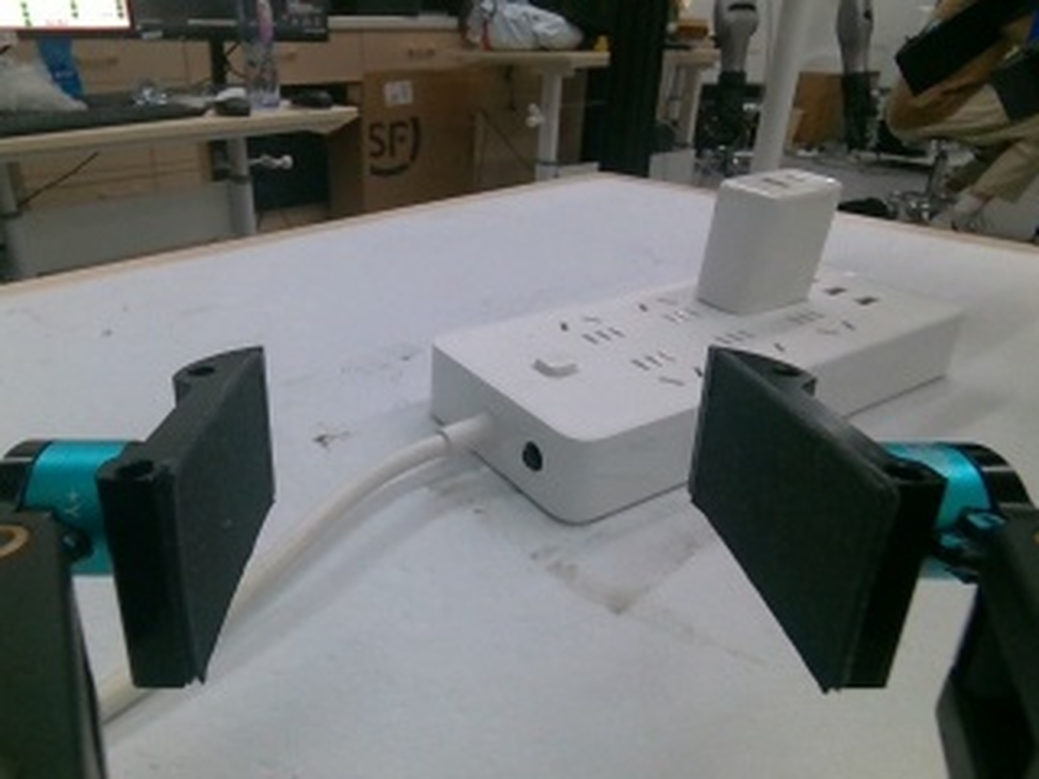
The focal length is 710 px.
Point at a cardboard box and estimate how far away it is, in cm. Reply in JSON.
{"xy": [400, 154], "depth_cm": 277.8}
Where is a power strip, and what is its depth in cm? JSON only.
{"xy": [582, 374], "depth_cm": 23.2}
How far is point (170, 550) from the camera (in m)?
0.072
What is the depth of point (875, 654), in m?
0.073
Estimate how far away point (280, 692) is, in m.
0.156
